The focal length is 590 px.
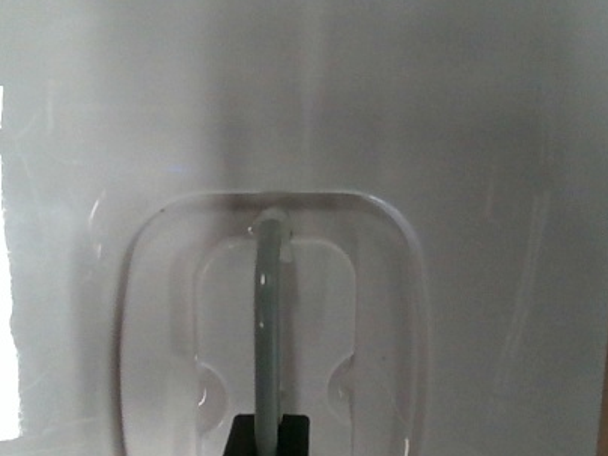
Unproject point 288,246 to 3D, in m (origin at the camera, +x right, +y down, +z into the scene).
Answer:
(-0.006, 0.006, 0.205)

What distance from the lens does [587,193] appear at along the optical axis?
0.223m

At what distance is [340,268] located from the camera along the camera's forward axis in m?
0.211

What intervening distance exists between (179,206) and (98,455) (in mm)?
93

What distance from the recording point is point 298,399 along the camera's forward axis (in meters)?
0.213

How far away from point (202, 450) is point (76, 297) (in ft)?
0.230

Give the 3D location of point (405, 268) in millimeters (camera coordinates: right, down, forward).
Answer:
(37, 15, 215)

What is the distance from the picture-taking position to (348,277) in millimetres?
212

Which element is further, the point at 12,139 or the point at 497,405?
the point at 497,405

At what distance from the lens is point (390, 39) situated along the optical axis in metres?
0.205

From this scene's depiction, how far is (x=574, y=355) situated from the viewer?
23.3 cm

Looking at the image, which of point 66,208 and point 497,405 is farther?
point 497,405

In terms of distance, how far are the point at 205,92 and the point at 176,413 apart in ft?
0.366

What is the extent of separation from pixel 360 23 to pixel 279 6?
1.13 inches

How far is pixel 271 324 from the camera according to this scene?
18.0cm

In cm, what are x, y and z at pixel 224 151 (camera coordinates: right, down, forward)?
(-2.7, -2.6, 19.8)

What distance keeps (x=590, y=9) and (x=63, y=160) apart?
199 mm

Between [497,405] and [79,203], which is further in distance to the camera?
[497,405]

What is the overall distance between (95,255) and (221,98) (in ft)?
0.221

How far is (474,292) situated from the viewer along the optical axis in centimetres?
22.0

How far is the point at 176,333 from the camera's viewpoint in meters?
0.203
